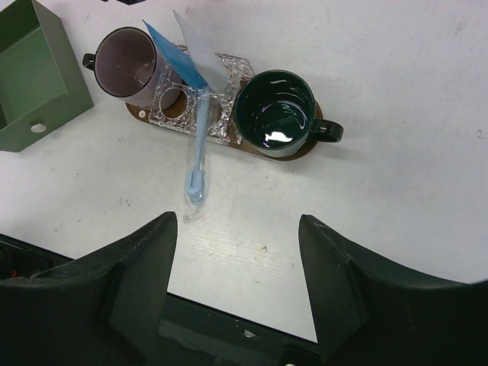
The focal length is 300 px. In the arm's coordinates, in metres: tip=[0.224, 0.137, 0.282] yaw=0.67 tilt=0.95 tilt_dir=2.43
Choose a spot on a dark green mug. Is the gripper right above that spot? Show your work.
Dark green mug: at (275, 118)
Where the gripper would land: (290, 207)
Error right in the image ≈ -0.016 m
Error up in the image ≈ 0.120 m
Image right, in the arm's axes = (cos(yaw), sin(yaw)) = (cos(0.67), sin(0.67)) = (0.784, 0.621)
Image up, in the arm's axes = (-sin(yaw), cos(yaw)) = (-0.621, 0.784)
Move = error right · image right + error up · image up = -0.016 · (0.784, 0.621) + 0.120 · (-0.621, 0.784) = (-0.087, 0.084) m
New position = tip + move = (0.224, 0.137) + (-0.087, 0.084) = (0.137, 0.221) m
Distance to move = √((-0.087)² + 0.084²) = 0.121 m
Lined up (within 0.02 m)? 0.121 ≥ 0.02, so no
